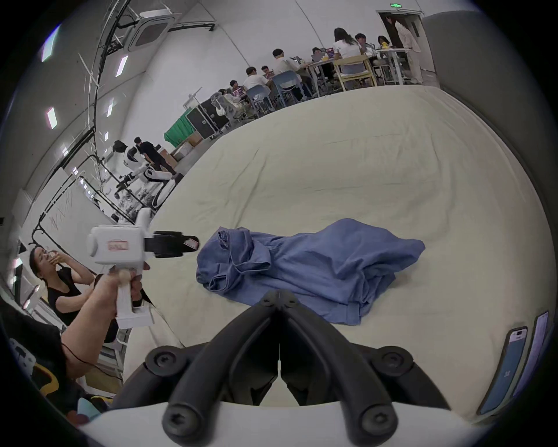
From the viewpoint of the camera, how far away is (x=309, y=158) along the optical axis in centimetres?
48.4

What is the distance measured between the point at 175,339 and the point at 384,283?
0.471m

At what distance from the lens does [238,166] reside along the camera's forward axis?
70.3cm

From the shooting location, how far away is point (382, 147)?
0.366 metres

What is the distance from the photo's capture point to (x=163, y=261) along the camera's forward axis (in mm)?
548

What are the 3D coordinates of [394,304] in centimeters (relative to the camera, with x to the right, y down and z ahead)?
(16.4, 11.4, 17.9)

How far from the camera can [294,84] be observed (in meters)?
2.240

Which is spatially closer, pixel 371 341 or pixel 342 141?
pixel 371 341

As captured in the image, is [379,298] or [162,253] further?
[162,253]

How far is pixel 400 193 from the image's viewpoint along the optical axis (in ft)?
0.892

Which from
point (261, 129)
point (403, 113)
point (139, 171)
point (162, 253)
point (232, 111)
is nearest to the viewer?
point (162, 253)

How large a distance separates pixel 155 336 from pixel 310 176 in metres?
0.616

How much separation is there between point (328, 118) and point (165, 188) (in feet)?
8.502

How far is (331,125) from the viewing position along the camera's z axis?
1.847 feet

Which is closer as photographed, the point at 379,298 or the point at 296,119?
the point at 379,298

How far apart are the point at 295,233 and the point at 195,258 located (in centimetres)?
31.9

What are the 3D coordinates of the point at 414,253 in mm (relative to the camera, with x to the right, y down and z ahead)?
(173, 38, 163)

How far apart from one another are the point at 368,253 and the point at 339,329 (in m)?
0.117

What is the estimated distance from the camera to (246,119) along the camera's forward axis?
3557 millimetres

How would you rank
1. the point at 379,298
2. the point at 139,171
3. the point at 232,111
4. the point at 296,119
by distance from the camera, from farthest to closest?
the point at 232,111 → the point at 139,171 → the point at 296,119 → the point at 379,298

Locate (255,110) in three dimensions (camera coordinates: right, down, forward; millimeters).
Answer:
(-541, -2629, 3240)

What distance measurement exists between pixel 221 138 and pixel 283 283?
167.9cm

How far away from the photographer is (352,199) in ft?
1.058
